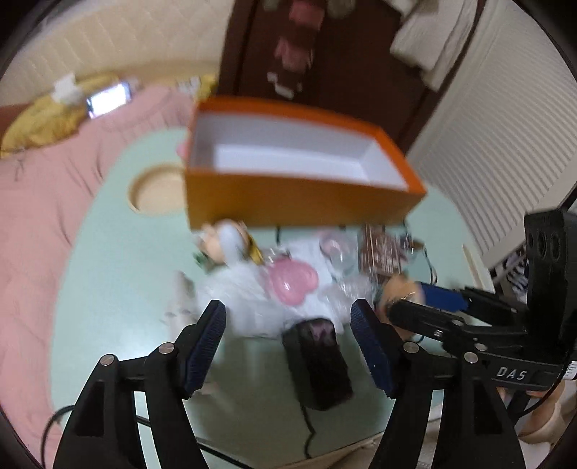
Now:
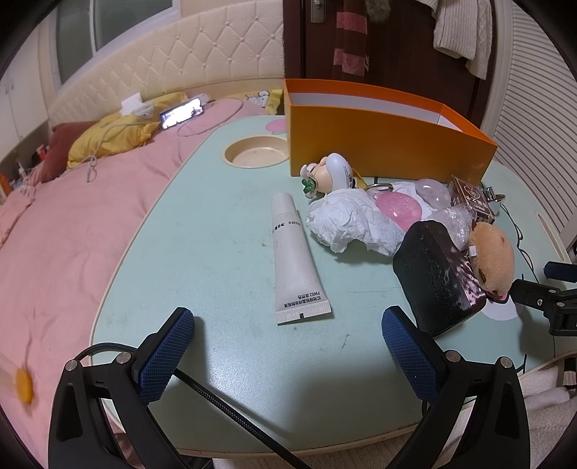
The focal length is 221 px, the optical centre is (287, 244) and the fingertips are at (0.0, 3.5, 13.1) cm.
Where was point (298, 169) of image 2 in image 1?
[196, 226]
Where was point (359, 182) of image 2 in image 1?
[254, 253]
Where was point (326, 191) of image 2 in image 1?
[220, 262]
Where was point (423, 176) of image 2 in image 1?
[335, 225]
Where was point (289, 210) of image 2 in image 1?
[179, 297]
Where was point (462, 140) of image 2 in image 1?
[383, 192]
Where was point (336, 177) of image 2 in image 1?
[228, 254]
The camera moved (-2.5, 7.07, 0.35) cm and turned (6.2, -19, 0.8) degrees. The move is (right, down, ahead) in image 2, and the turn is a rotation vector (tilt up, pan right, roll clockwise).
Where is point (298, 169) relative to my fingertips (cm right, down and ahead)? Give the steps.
Same point in image 1: (196, 226)
Lens distortion: small
With the camera's turn undone = (196, 226) rotated by (-6.2, 19, -0.8) degrees = (274, 251)
Parallax in y = 251 - 169 = 82 px
Pixels from centre = 251 - 244 = 7 px
Depth = (focal length * move down - pixels from centre * move ahead) / parallax = (221 * 7.07 - 7 * 0.35) / 82 = (1562.47 - 2.45) / 82 = 1560.02 / 82 = 19.0 cm
Right of the camera ≈ 0.9 cm
Down from the camera ≈ -6.7 cm
From the fingertips = (right, down, depth) - fingertips = (0.9, -6.7, 19.0) - (0.0, 3.5, 13.1) = (0.9, -10.2, 5.9) cm
If I closed now, would that point be between the fingertips? no
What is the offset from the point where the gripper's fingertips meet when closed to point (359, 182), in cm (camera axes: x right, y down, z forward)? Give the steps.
Same point in image 1: (254, 253)
Lens distortion: small
With the camera's turn undone = (254, 253) rotated by (-6.2, 19, -0.8) degrees = (328, 277)
Parallax in y = 277 - 182 = 95 px
Pixels from centre = 277 - 244 = 33 px
Depth = (focal length * move down - pixels from centre * move ahead) / parallax = (221 * 7.07 - 33 * 0.35) / 95 = (1562.47 - 11.55) / 95 = 1550.92 / 95 = 16.3 cm
Right of the camera ≈ 5.6 cm
Down from the camera ≈ -4.9 cm
From the fingertips = (right, down, depth) - fingertips = (5.6, -4.9, 16.3) - (0.0, 3.5, 13.1) = (5.6, -8.4, 3.2) cm
If I closed now, would that point be between the fingertips? no
